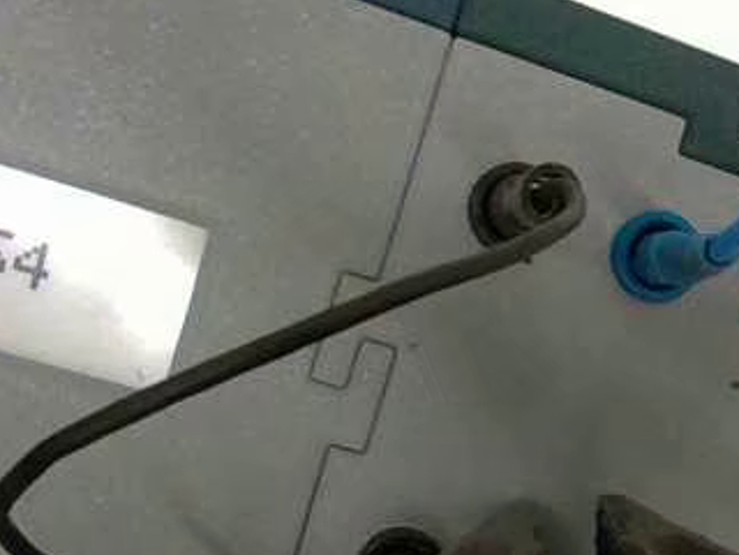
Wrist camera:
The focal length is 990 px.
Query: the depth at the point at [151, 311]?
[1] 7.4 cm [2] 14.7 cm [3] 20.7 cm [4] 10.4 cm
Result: 2
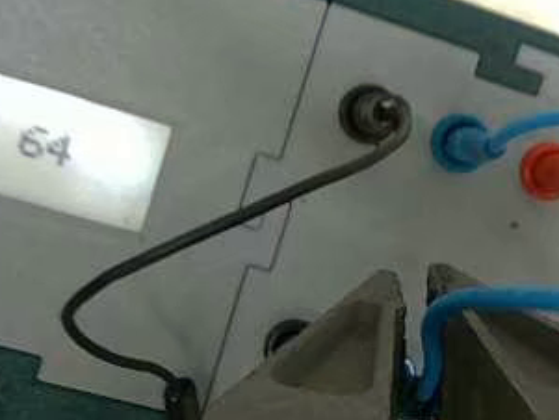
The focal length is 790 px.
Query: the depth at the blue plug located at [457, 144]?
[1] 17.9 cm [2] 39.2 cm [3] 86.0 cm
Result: 1
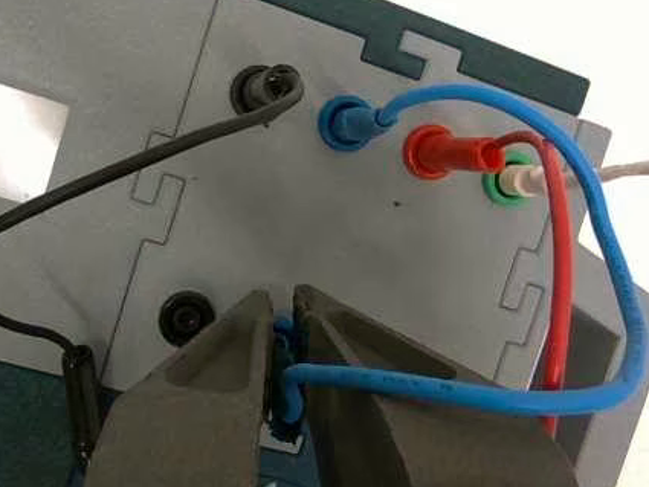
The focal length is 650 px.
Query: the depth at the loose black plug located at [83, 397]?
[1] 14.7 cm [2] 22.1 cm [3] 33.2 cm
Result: 1
